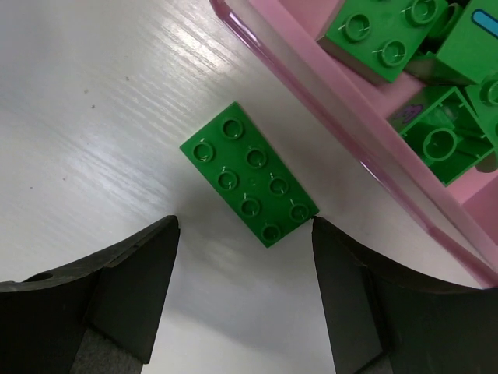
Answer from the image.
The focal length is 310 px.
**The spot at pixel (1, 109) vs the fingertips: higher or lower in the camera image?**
higher

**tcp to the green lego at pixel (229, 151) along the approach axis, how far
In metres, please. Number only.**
0.015

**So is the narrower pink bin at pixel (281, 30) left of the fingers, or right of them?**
right

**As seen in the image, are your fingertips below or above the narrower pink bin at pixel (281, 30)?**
below

